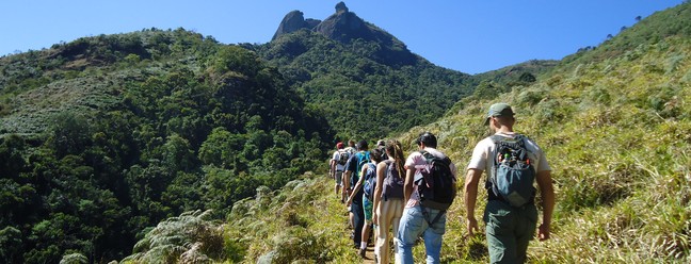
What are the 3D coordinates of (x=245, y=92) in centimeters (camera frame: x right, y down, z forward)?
(-1794, -720, 7688)

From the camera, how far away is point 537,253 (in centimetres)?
411

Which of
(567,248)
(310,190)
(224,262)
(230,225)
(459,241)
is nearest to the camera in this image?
(567,248)

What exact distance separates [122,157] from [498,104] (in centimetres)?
5737

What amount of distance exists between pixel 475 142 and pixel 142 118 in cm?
6131

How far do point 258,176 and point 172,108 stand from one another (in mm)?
24824

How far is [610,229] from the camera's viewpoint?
3930 mm

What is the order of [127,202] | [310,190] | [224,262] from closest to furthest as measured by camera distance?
[224,262], [310,190], [127,202]

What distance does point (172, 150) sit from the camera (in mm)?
52906

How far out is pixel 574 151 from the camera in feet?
21.9

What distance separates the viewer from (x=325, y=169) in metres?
32.0

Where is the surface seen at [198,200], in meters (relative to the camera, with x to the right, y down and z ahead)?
(-15.35, 7.20, 44.72)

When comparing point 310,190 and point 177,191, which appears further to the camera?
point 177,191

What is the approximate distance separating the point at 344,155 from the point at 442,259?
4932mm

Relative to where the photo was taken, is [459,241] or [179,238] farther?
[179,238]

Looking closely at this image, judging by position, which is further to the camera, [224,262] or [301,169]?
[301,169]

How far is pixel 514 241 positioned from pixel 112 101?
68.9 meters

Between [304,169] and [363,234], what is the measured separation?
43.9m

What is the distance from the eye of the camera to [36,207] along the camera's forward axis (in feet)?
121

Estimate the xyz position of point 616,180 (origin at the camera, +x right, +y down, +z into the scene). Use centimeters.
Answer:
(313, 56, 492)

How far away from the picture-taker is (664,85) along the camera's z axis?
8852 millimetres

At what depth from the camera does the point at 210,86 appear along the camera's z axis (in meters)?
75.9

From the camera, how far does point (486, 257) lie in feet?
15.7
